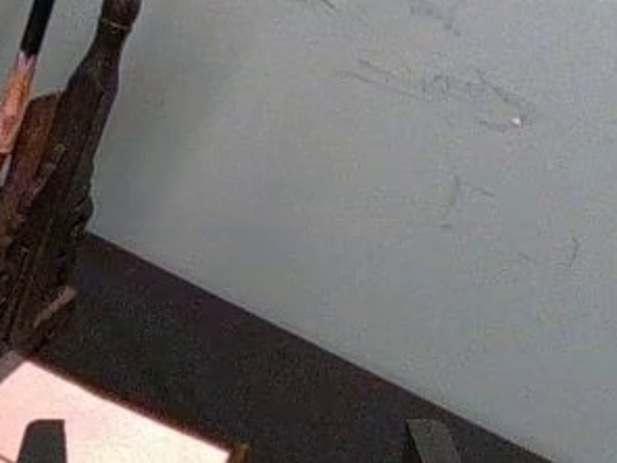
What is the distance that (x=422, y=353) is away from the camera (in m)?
0.437

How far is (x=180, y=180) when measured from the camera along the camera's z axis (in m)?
0.425

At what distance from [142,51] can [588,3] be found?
207 mm

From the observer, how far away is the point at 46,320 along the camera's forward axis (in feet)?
1.107

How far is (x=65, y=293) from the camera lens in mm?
351

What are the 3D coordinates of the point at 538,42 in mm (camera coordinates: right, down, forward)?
(100, -84, 374)

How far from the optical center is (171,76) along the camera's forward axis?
1.334ft

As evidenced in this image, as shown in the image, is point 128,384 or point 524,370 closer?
point 128,384

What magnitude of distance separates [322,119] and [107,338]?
0.146m

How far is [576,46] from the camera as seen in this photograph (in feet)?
1.222

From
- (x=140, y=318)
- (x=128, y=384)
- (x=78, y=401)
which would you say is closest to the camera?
(x=78, y=401)

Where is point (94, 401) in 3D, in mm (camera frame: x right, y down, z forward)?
(-88, 70, 334)

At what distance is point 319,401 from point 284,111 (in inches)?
5.55

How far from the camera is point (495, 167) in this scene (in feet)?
1.302

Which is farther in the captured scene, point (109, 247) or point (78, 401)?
point (109, 247)

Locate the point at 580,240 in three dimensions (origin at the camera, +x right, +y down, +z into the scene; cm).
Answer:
(12.5, 0.4, 40.4)

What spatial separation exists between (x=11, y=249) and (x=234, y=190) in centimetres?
16.3

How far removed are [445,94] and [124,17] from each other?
0.177m

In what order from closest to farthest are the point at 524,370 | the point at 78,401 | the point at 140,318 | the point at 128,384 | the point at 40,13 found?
the point at 40,13, the point at 78,401, the point at 128,384, the point at 140,318, the point at 524,370

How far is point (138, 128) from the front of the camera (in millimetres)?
419

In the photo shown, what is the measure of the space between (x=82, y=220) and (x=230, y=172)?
0.114 meters

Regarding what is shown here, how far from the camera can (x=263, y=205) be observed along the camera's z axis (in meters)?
0.422

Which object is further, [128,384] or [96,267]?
[96,267]
